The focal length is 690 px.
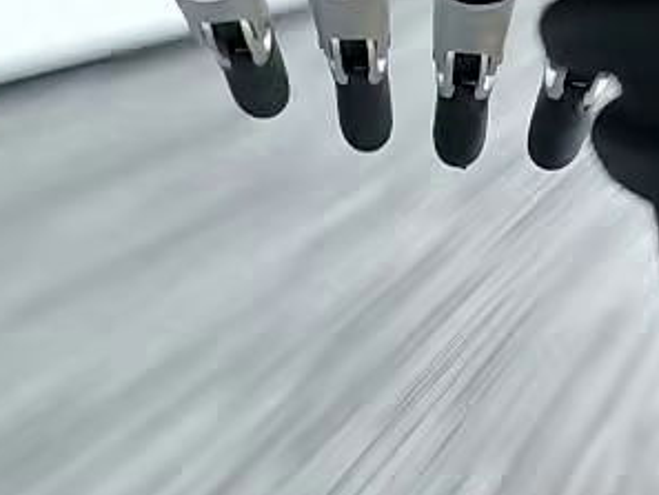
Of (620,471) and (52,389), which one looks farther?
(620,471)

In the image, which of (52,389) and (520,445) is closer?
(52,389)

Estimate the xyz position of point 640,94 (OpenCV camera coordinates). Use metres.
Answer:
(0.025, -0.012, 0.057)

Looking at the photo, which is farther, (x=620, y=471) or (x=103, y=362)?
(x=620, y=471)

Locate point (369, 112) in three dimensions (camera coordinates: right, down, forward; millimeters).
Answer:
(12, -37, 199)

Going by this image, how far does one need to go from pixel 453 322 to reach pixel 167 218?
44.2cm

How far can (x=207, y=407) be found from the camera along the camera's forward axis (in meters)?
0.810

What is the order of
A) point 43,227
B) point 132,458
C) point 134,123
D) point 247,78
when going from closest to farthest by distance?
point 247,78
point 132,458
point 43,227
point 134,123

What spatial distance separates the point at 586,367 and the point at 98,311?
30.60 inches

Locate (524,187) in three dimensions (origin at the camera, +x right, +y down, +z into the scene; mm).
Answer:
(386, -119, 1361)

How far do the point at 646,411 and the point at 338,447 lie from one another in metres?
0.618

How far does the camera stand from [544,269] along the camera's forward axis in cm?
124.3

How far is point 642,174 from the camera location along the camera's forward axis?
58 millimetres

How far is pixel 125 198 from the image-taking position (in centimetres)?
93.7

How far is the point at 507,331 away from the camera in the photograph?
1.109 metres

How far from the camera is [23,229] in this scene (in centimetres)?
85.3

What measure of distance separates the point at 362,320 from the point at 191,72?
0.459 m

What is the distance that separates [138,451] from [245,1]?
2.232ft

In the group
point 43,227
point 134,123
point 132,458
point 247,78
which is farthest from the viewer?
point 134,123

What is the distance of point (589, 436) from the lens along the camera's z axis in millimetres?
1048

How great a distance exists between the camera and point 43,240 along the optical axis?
855mm

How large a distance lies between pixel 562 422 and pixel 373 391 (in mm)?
338

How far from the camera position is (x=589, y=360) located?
1.152m
